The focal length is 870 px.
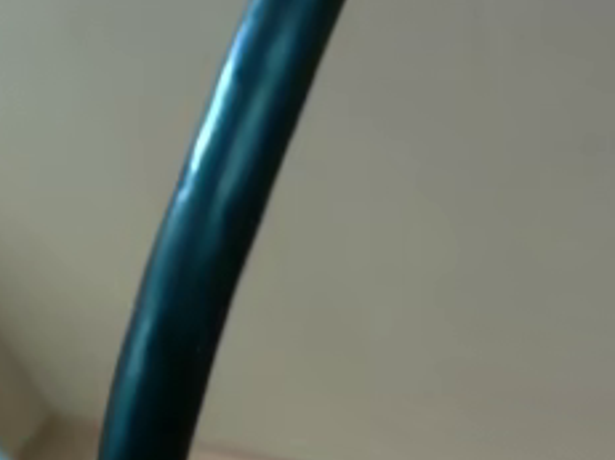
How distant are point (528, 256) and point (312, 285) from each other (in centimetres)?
17.5

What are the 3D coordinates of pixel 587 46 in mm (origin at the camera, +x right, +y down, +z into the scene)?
(130, -88, 462)

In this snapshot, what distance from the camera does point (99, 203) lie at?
2.471 ft

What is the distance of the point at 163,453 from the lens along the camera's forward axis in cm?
6.3

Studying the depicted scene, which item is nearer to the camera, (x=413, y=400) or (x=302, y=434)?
(x=413, y=400)

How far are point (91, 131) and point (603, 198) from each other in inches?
15.09

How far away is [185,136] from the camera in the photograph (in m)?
0.646

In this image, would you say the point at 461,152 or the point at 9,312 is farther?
the point at 9,312

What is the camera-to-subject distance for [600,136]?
490 millimetres

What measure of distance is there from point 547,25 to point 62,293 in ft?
1.953

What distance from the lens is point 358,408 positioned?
2.479 ft

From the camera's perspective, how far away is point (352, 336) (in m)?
0.694

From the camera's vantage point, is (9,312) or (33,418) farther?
(33,418)

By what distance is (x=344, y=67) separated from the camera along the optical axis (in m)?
0.537

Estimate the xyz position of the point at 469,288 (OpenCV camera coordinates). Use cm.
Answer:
(10.1, 3.9, 60.2)

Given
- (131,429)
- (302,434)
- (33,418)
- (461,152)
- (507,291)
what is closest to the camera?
(131,429)

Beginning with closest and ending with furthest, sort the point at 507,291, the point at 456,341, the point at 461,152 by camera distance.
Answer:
the point at 461,152 < the point at 507,291 < the point at 456,341

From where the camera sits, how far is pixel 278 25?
0.064m

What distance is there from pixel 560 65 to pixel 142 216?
38.0cm

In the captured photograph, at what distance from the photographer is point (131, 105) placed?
2.142 feet

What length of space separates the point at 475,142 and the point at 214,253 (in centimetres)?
47.6

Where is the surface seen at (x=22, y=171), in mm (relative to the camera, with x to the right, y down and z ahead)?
(-268, -57, 786)

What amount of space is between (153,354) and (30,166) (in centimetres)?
75.5
